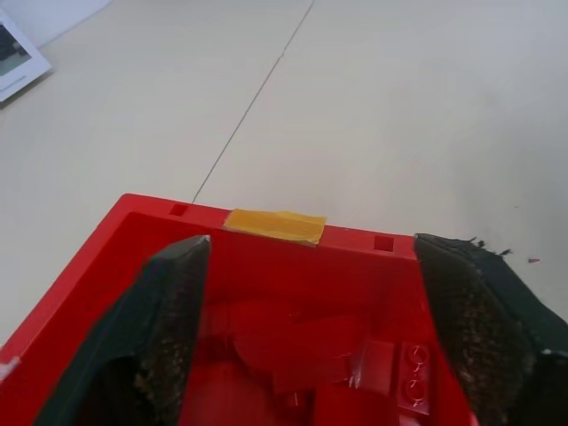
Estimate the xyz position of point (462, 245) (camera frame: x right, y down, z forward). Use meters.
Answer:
(0.042, 0.007, 0.081)

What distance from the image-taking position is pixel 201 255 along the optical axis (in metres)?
0.09

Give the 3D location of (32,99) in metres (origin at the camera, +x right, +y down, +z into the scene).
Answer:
(-0.300, -0.138, 0.413)

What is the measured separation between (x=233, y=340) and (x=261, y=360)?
17 millimetres

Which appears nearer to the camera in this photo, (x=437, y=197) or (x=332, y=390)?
(x=332, y=390)

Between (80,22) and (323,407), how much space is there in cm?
63.9

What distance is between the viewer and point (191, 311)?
0.08 m

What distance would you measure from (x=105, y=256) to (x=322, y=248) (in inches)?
3.56

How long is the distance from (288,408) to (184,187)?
18.2cm

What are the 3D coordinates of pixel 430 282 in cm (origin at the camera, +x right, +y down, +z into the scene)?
(3.8, 1.8, 9.0)

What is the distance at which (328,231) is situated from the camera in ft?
0.43

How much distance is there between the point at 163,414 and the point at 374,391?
114 millimetres

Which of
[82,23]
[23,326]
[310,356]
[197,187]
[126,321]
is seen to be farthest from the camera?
[82,23]

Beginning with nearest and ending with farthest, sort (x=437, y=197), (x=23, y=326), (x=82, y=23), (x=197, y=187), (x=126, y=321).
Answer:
(x=126, y=321) < (x=23, y=326) < (x=437, y=197) < (x=197, y=187) < (x=82, y=23)

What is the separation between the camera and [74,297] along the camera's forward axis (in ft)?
0.44

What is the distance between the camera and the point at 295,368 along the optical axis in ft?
0.48

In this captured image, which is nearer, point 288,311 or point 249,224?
point 249,224

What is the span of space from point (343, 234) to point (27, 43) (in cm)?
50.7

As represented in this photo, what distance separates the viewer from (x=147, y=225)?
15.6 cm

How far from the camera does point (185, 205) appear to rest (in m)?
0.15

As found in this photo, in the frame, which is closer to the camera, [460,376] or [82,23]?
[460,376]

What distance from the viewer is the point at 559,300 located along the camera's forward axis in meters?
0.18

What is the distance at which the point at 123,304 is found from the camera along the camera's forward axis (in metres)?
0.07
